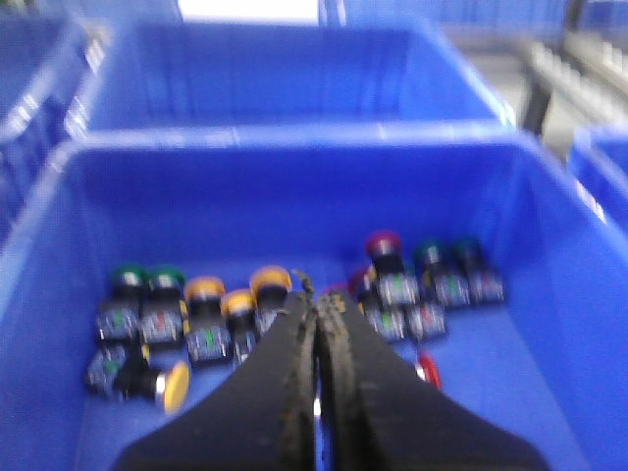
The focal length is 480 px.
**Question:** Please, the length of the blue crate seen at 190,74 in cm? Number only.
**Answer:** 42.6

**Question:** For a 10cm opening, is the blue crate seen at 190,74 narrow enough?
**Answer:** No.

